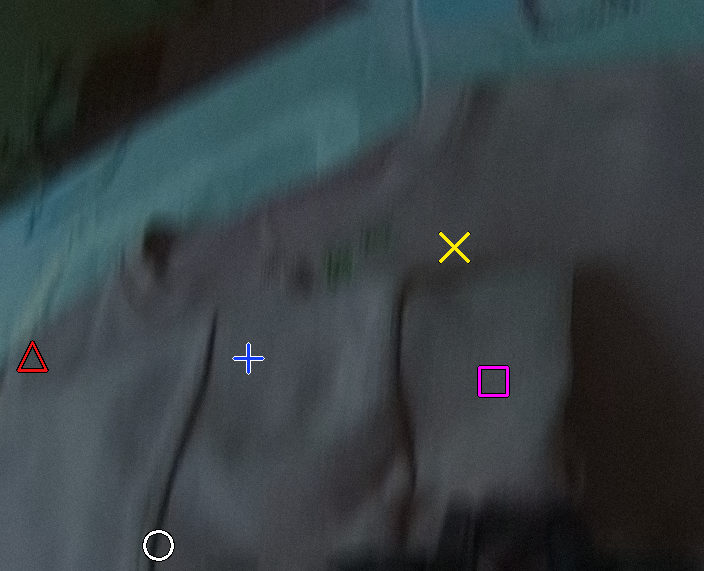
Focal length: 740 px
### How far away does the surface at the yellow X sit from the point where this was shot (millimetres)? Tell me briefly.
Roughly 260 mm.

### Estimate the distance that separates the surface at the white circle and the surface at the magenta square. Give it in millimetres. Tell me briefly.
My estimate is 117 mm.

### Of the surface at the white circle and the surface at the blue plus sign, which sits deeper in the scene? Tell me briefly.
The surface at the blue plus sign lies farther out.

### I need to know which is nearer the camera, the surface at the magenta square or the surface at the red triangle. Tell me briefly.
I'd say the surface at the magenta square.

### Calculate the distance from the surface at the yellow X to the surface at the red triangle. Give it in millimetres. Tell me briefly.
It comes to 260 mm.

